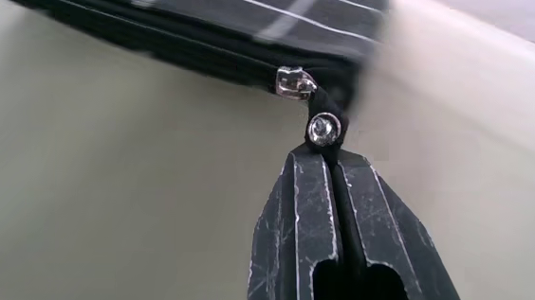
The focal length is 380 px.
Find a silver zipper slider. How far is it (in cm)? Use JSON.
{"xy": [295, 84], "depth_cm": 9.5}
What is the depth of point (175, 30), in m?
0.106
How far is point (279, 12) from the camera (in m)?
0.131
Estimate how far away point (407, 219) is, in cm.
6.6
